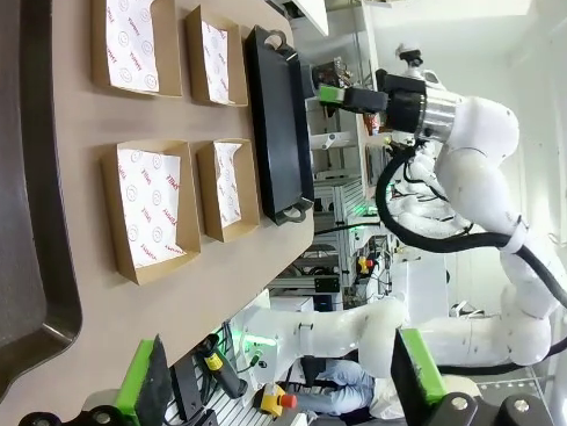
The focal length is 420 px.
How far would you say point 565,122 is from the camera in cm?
321.3

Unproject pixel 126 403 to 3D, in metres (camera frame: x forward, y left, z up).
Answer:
(0.098, 0.041, -0.051)

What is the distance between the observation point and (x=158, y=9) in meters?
0.475

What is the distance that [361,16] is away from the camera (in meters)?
3.558

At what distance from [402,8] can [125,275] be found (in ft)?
13.870

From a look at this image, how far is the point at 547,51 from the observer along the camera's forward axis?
3.379 m

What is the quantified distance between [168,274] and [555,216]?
413.2 centimetres

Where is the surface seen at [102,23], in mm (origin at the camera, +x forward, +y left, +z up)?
(375, 186, 195)

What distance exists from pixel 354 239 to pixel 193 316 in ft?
6.681

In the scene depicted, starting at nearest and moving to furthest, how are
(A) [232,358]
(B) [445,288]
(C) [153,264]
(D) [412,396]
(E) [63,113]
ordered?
(D) [412,396] < (E) [63,113] < (C) [153,264] < (A) [232,358] < (B) [445,288]

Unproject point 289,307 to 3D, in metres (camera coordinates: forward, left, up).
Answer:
(2.375, -0.034, -0.540)

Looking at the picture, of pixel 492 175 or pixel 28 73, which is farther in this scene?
pixel 492 175

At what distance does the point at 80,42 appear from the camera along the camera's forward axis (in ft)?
1.189

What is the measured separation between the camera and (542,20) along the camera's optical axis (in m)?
3.326

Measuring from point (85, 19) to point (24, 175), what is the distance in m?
0.181

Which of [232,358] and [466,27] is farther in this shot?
[466,27]

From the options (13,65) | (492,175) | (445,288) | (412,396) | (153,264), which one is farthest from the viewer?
(445,288)

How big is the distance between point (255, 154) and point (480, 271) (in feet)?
11.139

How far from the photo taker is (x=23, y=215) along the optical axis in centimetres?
29.8

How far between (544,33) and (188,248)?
4.321 m

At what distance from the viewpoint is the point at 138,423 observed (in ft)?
0.316

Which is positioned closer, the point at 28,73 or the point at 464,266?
the point at 28,73

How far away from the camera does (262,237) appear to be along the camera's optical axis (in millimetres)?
773
